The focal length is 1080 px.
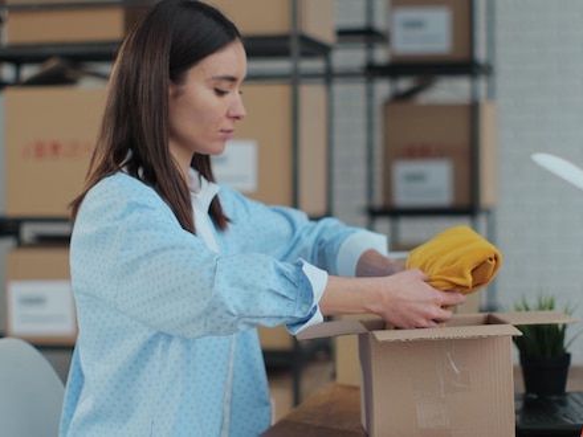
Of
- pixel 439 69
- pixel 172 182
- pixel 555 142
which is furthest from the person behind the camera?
pixel 555 142

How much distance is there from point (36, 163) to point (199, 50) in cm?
169

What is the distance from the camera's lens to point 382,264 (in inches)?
78.1

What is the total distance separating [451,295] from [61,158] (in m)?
1.98

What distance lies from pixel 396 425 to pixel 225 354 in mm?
394

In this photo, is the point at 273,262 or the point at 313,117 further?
the point at 313,117

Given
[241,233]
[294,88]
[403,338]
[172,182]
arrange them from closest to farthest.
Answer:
[403,338] < [172,182] < [241,233] < [294,88]

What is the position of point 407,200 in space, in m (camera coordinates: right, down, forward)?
(0.44, -0.07, 4.09)

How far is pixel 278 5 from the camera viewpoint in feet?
10.6

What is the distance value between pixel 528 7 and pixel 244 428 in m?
4.04

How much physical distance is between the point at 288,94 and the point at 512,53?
101 inches

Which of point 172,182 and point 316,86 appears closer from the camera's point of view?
point 172,182

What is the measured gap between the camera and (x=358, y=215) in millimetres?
5530

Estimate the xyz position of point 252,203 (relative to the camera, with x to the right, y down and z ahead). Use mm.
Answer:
(-78, -30, 2140)

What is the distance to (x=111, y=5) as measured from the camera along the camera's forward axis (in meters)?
3.35

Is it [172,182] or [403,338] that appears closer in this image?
[403,338]

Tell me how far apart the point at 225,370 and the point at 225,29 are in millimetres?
561

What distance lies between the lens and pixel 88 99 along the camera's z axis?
10.7 feet

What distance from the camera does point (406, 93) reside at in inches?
172

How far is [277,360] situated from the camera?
325cm

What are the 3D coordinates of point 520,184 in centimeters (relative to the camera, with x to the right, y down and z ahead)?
(116, -17, 546)

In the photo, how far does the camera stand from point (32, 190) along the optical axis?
332 centimetres

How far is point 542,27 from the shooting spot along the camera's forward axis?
5437mm
